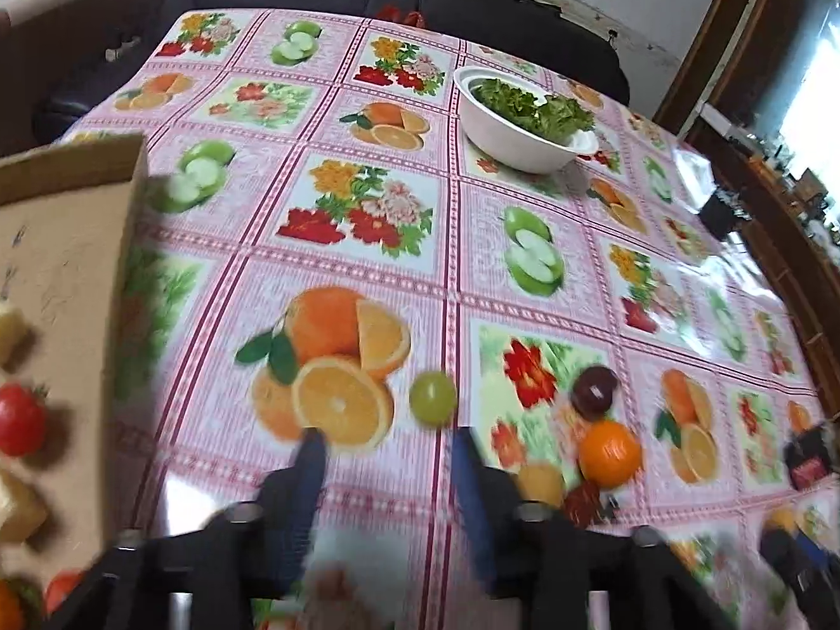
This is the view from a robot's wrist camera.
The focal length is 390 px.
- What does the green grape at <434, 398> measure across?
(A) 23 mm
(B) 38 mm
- A
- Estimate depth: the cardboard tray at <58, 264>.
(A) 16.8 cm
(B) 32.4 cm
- A
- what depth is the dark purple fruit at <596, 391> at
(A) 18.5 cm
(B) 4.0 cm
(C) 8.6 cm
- A
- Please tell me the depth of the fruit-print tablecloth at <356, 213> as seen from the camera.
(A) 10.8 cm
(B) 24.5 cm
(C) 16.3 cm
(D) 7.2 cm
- B
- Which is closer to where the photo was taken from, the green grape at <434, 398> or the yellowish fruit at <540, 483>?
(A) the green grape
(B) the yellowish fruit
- B
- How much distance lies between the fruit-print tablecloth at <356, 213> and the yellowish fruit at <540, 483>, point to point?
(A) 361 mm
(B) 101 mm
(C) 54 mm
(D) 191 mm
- D
